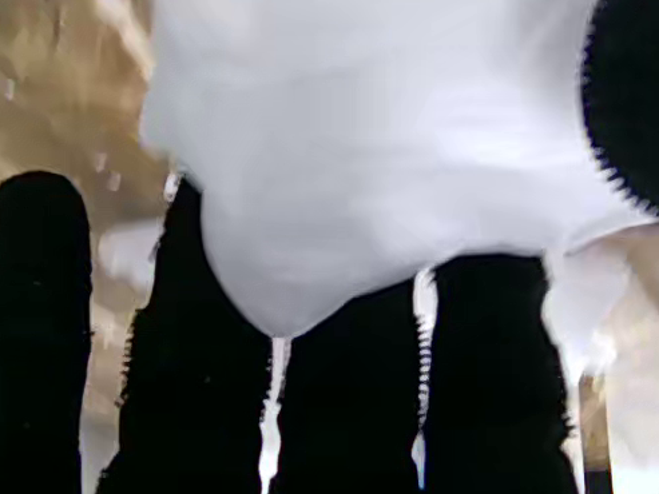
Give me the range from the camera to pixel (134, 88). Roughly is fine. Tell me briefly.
Pixel (134, 88) lies at roughly 18 centimeters from the camera.
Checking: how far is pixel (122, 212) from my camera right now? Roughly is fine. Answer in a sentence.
In this image, the depth of pixel (122, 212) is roughly 25 centimeters.
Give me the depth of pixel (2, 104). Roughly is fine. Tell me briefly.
Looking through the camera, pixel (2, 104) is about 19 centimeters away.
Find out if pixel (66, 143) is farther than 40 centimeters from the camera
no
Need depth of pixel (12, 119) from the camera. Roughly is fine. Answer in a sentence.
From the look of it, pixel (12, 119) is 20 centimeters from the camera.
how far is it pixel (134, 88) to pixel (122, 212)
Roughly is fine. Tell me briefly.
The Euclidean distance from pixel (134, 88) to pixel (122, 212) measures 8 centimeters.
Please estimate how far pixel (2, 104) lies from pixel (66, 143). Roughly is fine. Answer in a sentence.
In the real scene, pixel (2, 104) and pixel (66, 143) are separated by 2 centimeters, point to point.
